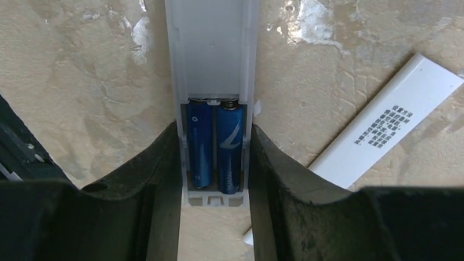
Find the depth of the dark blue battery located at (229, 115). Roughly is fine.
I'd say 5 inches.
